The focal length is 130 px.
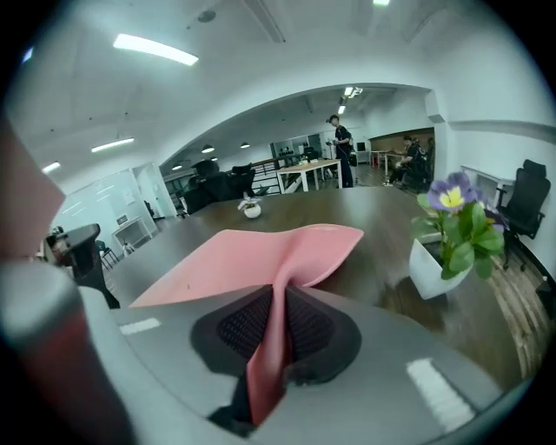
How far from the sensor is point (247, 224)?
1.488ft

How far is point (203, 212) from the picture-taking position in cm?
77.6

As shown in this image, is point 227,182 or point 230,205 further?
point 227,182

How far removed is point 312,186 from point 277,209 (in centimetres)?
343.1

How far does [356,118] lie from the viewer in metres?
4.016

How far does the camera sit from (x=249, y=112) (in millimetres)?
2282

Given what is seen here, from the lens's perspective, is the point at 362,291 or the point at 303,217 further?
the point at 303,217

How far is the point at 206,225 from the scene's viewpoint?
1.801 ft

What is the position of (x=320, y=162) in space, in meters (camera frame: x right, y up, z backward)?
(0.766, 1.085, -2.367)

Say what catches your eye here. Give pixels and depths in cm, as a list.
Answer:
- mat (251, 252): 29.4 cm

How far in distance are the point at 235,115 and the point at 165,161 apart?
3.246 metres

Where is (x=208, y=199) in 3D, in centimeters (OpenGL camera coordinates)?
(-87.1, 23.1, -145.0)

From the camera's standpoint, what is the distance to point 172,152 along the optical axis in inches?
123.25

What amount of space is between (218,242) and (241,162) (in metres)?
5.375

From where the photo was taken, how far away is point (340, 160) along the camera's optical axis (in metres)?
2.427

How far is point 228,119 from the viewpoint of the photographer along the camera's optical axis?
2.341m

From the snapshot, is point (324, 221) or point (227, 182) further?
point (227, 182)

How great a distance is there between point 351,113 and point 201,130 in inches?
211.47
